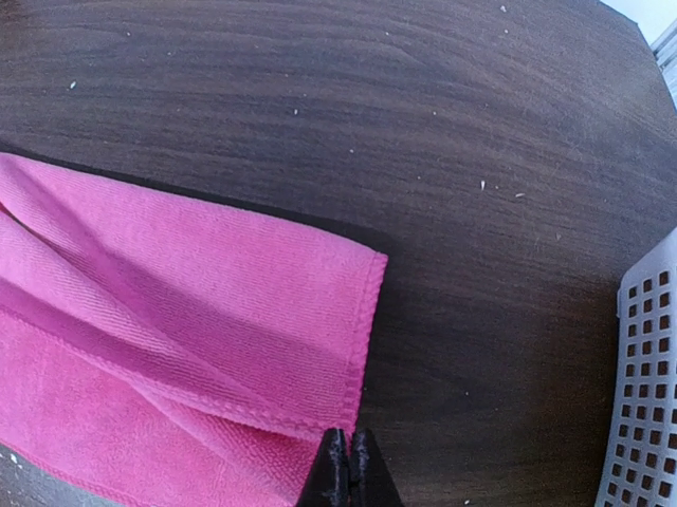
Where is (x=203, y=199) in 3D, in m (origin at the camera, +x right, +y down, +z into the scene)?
(-0.067, -0.025, 0.162)

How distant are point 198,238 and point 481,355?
0.459ft

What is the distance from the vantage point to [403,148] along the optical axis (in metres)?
0.180

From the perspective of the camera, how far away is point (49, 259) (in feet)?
0.442

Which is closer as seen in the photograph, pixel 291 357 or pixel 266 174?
pixel 291 357

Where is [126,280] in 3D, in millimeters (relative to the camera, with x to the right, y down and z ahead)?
(-98, 13, 142)

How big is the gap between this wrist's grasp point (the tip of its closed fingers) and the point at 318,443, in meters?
0.036

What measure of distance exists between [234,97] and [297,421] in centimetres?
16.5

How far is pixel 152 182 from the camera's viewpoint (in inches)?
6.35

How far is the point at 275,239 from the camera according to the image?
0.153 meters

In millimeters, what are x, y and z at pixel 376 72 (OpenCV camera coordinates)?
(19, -106, 194)

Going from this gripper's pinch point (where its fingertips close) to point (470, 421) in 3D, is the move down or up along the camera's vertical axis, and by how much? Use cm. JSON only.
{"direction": "down", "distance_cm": 2.4}

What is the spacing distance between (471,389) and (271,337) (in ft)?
0.305

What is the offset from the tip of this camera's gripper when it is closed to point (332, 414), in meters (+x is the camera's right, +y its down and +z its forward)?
(-0.006, 0.009, 0.039)

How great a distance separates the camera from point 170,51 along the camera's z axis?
187 mm

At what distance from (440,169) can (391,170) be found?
2.7 cm

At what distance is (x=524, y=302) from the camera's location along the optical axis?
164 millimetres

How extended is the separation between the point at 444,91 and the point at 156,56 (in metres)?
0.184

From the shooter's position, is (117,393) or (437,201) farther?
(437,201)

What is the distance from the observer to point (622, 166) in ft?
0.658

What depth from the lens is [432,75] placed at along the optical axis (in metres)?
0.199

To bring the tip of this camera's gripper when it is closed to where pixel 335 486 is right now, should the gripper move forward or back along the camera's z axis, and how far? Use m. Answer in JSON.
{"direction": "back", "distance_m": 0.029}

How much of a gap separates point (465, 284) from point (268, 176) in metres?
0.108

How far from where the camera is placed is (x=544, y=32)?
0.233 meters
